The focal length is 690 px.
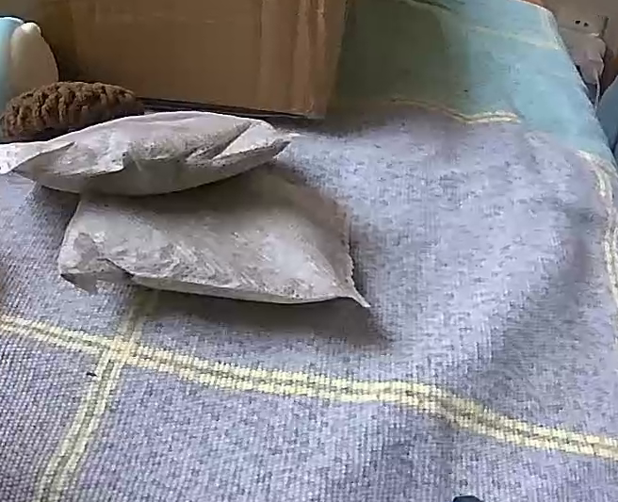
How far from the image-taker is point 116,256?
6.89 inches

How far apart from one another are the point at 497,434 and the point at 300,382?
0.171 feet

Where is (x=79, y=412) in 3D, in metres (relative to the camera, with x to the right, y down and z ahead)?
(-0.056, 0.039, 0.161)

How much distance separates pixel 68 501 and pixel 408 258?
123mm

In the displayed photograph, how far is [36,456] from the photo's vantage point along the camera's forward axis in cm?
15.0

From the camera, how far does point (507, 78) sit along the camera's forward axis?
32.6 centimetres

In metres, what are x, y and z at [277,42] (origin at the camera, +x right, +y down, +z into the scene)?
(-0.010, -0.074, 0.243)

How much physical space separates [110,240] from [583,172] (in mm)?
183

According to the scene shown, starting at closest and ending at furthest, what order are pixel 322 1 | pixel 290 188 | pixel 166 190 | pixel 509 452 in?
1. pixel 509 452
2. pixel 166 190
3. pixel 290 188
4. pixel 322 1

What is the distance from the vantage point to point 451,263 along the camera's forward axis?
21.6cm

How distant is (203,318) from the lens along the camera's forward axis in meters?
0.189

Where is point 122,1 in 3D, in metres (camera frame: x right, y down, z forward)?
(-0.064, -0.092, 0.236)

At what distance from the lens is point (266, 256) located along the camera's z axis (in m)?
0.182

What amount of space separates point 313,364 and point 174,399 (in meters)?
0.037

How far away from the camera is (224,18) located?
0.783 feet

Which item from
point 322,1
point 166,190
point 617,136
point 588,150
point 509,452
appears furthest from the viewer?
point 617,136

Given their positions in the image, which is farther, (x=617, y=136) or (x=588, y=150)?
(x=617, y=136)

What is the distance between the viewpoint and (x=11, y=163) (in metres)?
0.176

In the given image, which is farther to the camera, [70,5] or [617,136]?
[617,136]

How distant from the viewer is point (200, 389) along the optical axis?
0.171 metres

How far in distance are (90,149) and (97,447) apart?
78mm

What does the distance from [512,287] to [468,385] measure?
0.041 meters

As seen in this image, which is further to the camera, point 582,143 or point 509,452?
point 582,143
